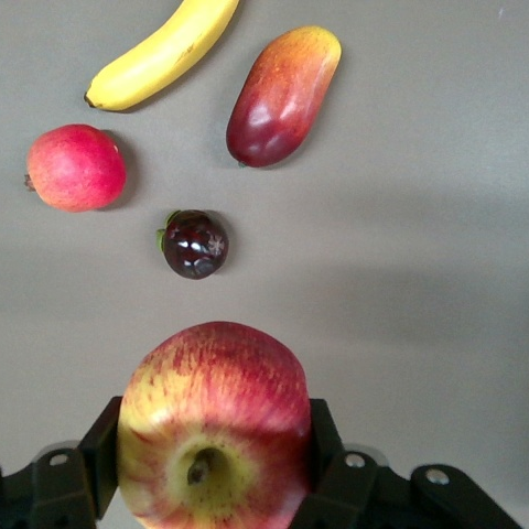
- Hauling the pink fruit at 75,166 over to the banana at 164,53, which side of the pink fruit at 75,166 is the leading side, left or right?
- right
- If the image is cropped to the columns between its left edge and the pink fruit at 75,166's center, is the banana at 164,53's center inside the crop?
- no
- Trimming the image from the top edge downward, which of the dark fruit at 194,244 or the banana at 164,53 stays visible longer?
- the dark fruit
- In a copy of this image mirrored top-to-bottom, is the mango at 283,95 to the left or right of the dark fruit at 194,244?
- right
- Reading the picture as a north-up map, is the mango at 283,95 further south than the dark fruit at 194,244?
- no
